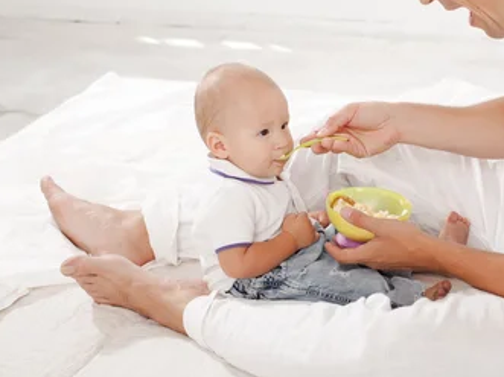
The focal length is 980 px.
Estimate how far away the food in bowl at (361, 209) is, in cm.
177.9
